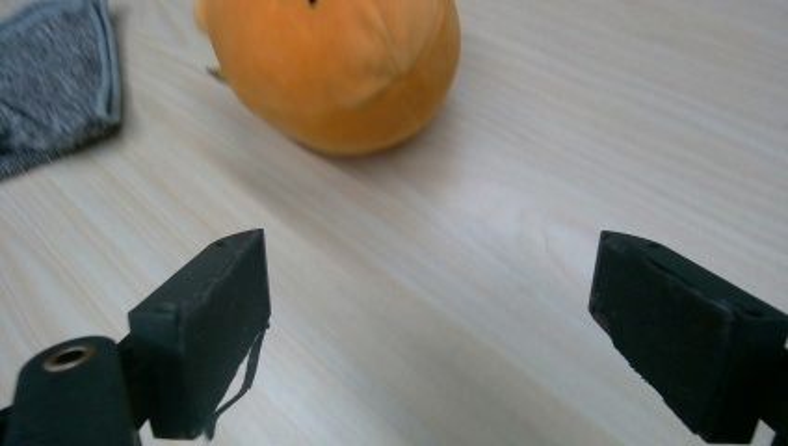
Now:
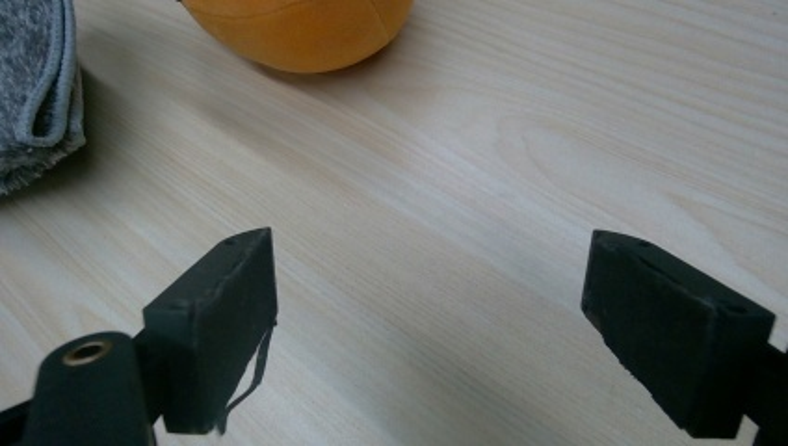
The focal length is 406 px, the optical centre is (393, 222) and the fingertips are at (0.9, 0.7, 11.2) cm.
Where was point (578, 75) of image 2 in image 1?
[598, 171]
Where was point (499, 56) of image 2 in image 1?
[523, 145]
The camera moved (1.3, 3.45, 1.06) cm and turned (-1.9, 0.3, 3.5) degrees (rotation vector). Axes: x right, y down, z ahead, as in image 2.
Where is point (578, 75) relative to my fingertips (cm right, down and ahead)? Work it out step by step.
Same point in image 1: (598, 171)
Lens distortion: small
Corrected for the turn = (598, 171) rotated by (1.9, -0.3, -3.5) degrees = (592, 145)
Shift in y = 145 − 75 = 70 px
Pixels from centre = 145 − 222 = -77 px
Depth = (focal length × move down − pixels from centre × move ahead) ÷ shift = (406 × 3.45 − (-77) × 1.06) ÷ 70 = (1400.7 − (-81.62)) ÷ 70 = 1482.32 ÷ 70 = 21.2 cm
Right of the camera = (x − centre x) × depth ÷ focal length = (578 − 393) × 21.2 ÷ 406 = 9.7 cm
Down from the camera = (y − centre y) × depth ÷ focal length = (75 − 222) × 21.2 ÷ 406 = -7.7 cm
Offset = (right, down, depth) − fingertips = (9.7, -7.7, 21.2) − (0.9, 0.7, 11.2) = (8.8, -8.4, 10.0) cm
Would closing now pinch that exact spot? no
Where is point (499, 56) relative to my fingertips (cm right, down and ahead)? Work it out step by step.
Same point in image 1: (523, 145)
Lens distortion: small
Corrected for the turn = (523, 145) rotated by (1.9, -0.3, -3.5) degrees = (516, 123)
Shift in y = 123 − 56 = 67 px
Pixels from centre = 123 − 222 = -99 px
Depth = (focal length × move down − pixels from centre × move ahead) ÷ shift = (406 × 3.45 − (-99) × 1.06) ÷ 67 = (1400.7 − (-104.94)) ÷ 67 = 1505.64 ÷ 67 = 22.5 cm
Right of the camera = (x − centre x) × depth ÷ focal length = (499 − 393) × 22.5 ÷ 406 = 5.9 cm
Down from the camera = (y − centre y) × depth ÷ focal length = (56 − 222) × 22.5 ÷ 406 = -9.2 cm
Offset = (right, down, depth) − fingertips = (5.9, -9.2, 22.5) − (0.9, 0.7, 11.2) = (5.0, -9.9, 11.3) cm
Would closing now pinch that exact spot? no
